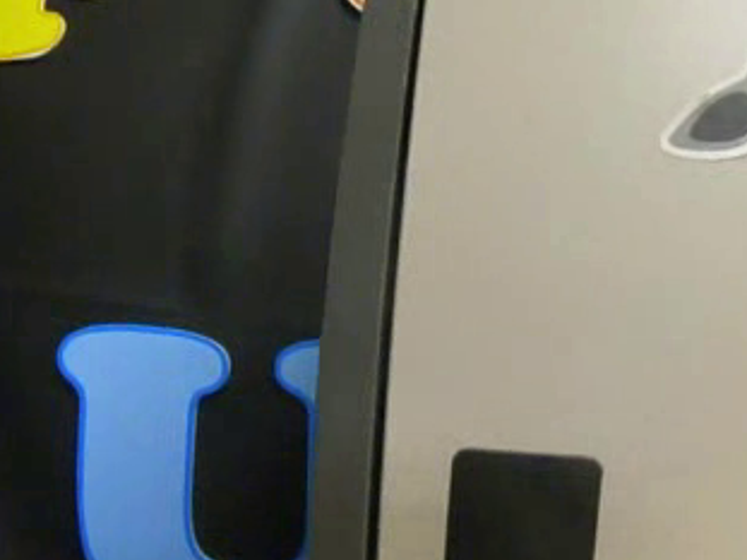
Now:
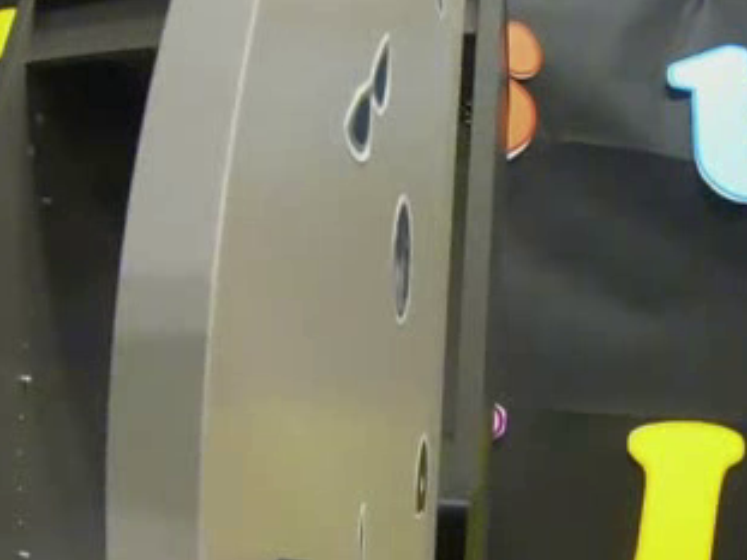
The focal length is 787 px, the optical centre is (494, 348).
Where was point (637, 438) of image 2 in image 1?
out of view
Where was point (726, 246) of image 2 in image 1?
out of view
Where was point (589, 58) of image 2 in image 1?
out of view
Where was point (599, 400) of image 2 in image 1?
out of view
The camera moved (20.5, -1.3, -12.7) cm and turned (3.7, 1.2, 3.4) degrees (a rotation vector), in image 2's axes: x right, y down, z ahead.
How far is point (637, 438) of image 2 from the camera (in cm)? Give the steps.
Match in image 1: out of view, so can't triangulate
Depth ≈ 99.8 cm
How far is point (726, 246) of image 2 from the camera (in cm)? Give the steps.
Match in image 1: out of view, so can't triangulate
Depth ≈ 104.3 cm
